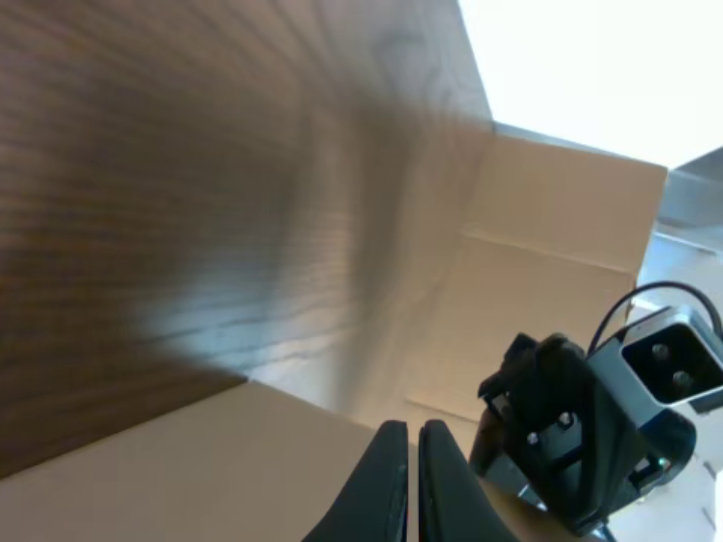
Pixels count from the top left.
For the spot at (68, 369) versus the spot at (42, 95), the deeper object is the spot at (68, 369).
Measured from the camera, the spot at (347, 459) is 24.0 cm away.
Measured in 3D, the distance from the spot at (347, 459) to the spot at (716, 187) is 267.9 cm.
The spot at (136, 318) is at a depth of 20.4 cm.
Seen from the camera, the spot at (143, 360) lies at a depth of 21.7 cm.
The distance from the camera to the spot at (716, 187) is 221.3 cm.
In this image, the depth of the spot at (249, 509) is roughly 18.9 cm.
